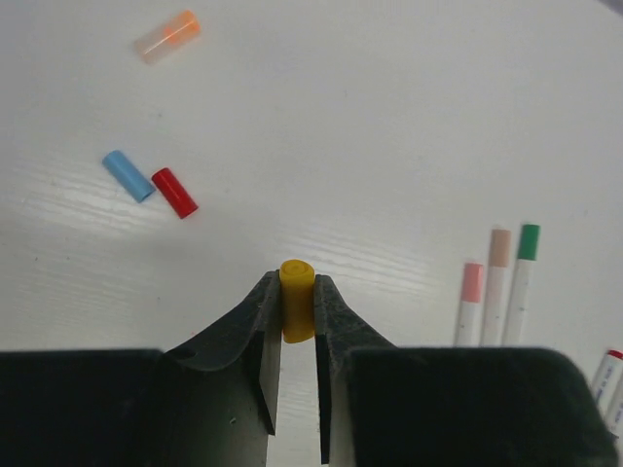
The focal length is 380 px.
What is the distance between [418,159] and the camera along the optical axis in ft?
0.94

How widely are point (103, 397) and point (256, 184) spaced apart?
0.728 ft

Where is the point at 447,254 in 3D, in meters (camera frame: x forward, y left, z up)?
(0.295, -0.103, -0.012)

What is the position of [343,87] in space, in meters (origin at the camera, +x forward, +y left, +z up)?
(0.265, -0.020, 0.106)

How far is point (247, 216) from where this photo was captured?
0.24 meters

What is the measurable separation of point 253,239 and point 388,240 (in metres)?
0.10

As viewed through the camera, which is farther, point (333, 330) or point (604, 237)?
point (604, 237)

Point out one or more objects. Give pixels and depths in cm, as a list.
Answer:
- short yellow pen cap (297,301): 13.1 cm

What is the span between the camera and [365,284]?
0.27m

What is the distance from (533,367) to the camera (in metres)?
0.03

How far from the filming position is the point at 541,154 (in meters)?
0.33

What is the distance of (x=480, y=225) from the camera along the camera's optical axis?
1.002 ft

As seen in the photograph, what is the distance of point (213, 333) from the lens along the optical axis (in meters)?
0.09

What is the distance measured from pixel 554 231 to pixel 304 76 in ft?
0.83

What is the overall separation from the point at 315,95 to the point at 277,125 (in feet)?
0.11

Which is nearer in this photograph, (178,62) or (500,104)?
(178,62)

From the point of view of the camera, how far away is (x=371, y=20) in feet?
0.89
